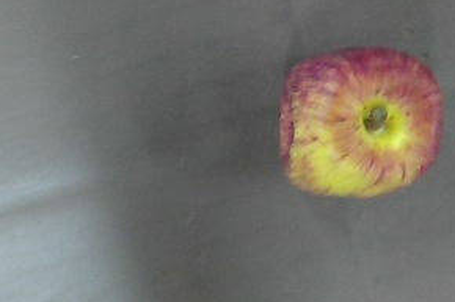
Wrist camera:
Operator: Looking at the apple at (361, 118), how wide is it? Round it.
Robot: Around 7 cm
